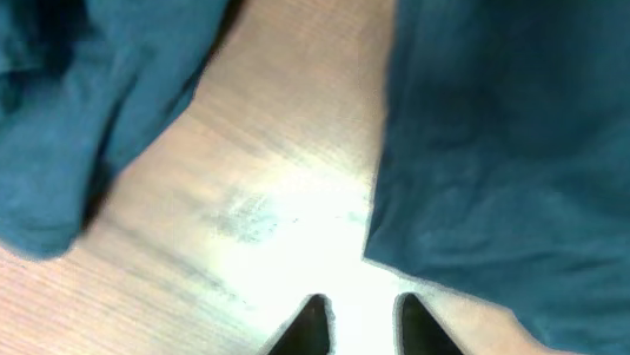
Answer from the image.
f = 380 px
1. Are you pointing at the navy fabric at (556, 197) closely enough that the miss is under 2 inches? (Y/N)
N
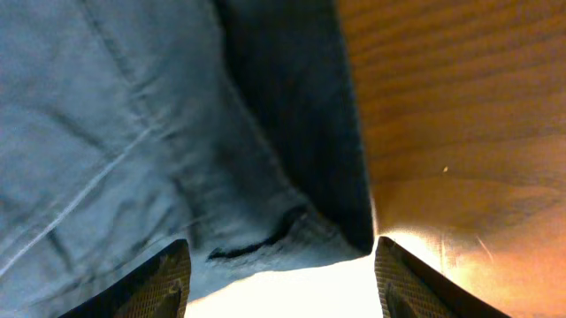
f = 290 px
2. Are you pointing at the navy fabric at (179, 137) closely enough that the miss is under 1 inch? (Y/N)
N
